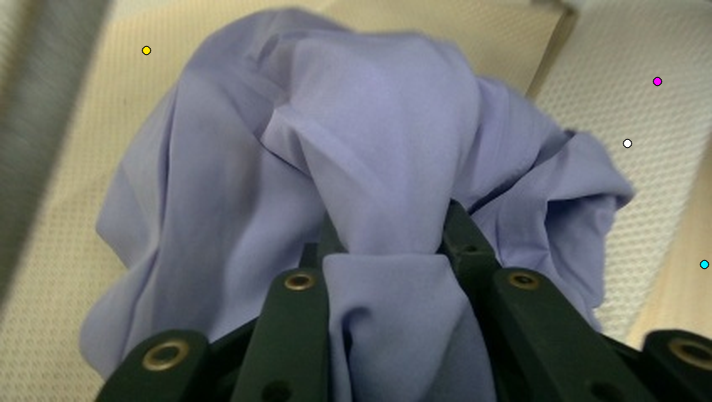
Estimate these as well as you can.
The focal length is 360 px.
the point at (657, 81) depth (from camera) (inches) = 7.1
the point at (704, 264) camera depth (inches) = 6.6
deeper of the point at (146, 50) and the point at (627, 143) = point at (146, 50)
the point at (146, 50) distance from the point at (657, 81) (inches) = 11.0
